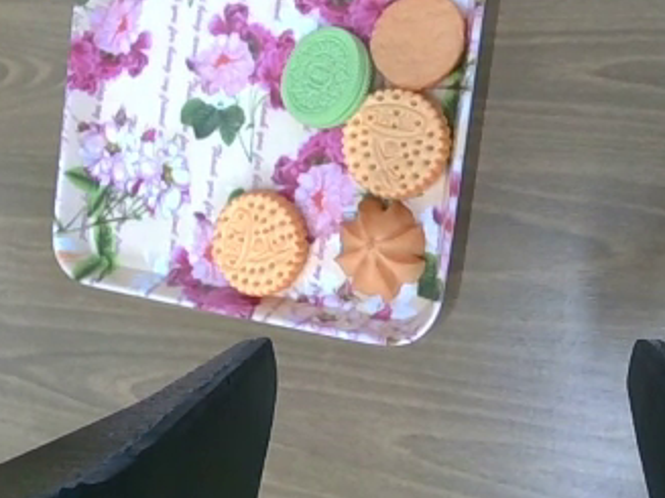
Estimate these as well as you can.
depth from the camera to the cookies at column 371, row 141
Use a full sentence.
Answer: The camera's distance to the cookies at column 371, row 141 comes out to 342 millimetres.
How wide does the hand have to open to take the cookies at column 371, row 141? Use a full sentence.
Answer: The real-world width of the cookies at column 371, row 141 is close to 47 millimetres.
